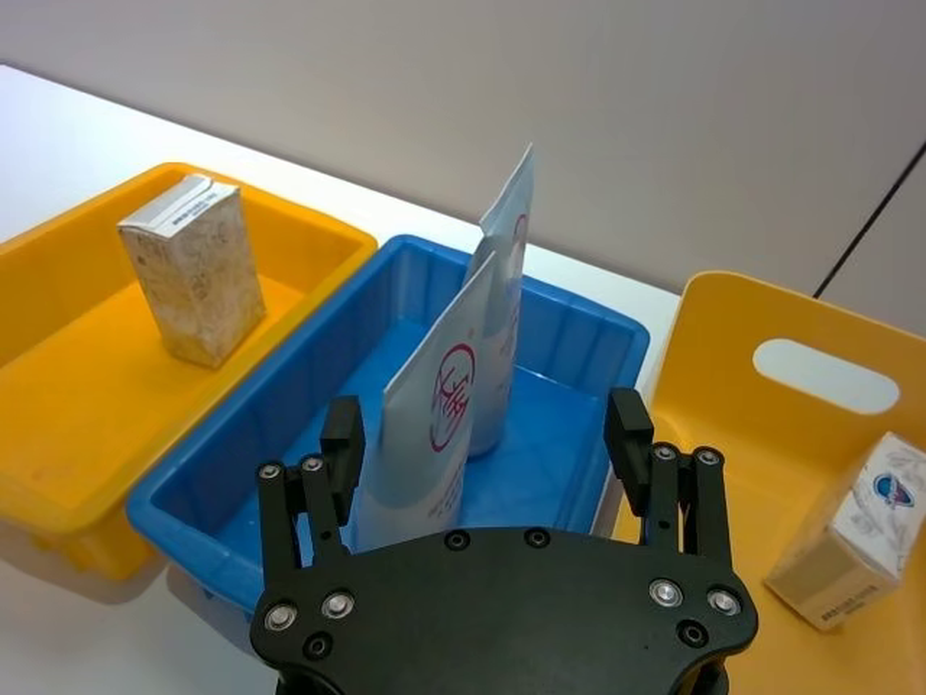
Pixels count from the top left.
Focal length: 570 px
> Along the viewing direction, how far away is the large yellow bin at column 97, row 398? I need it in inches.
13.0 in
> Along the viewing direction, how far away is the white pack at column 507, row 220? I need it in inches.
8.9 in
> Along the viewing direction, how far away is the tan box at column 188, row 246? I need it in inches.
11.8 in
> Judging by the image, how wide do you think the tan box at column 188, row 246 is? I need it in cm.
6.5 cm
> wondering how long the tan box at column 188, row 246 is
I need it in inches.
4.1 in
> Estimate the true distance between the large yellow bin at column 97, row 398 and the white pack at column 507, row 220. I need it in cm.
26.7 cm
